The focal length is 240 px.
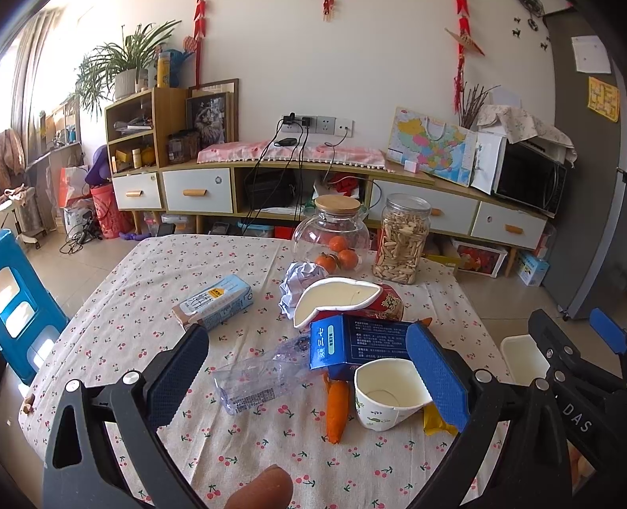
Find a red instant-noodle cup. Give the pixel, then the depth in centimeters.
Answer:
[352,301], 22.9 centimeters

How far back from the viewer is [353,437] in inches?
8.06

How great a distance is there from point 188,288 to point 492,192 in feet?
3.54

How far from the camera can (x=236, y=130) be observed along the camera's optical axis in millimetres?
1086

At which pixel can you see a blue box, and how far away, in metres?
(360,345), 0.222 metres

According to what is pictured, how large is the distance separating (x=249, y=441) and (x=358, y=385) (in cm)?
13.1

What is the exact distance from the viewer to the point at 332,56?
0.85 metres

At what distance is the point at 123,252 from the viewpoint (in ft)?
3.47

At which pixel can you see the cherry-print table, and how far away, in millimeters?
(154, 273), 416 millimeters

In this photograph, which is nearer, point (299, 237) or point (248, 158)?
point (299, 237)

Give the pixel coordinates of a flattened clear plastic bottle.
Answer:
(257, 376)

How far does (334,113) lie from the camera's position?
39.69 inches

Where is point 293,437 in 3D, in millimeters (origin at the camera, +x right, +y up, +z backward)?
(-20, -191, -202)

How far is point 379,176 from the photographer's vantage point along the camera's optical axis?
86.1cm

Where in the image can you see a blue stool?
[19,305]

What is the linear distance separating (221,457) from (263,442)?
4.9 cm

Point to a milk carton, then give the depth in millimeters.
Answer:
(215, 301), 321 millimeters

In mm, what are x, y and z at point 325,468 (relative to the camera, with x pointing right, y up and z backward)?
(14, -211, -173)

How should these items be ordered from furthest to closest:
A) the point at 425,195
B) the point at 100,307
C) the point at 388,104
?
the point at 388,104 → the point at 425,195 → the point at 100,307

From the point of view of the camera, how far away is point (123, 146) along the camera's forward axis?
0.91 meters

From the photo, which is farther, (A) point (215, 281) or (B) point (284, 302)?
(A) point (215, 281)

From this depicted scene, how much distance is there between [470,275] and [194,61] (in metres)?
1.79

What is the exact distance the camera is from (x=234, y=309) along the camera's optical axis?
0.34m
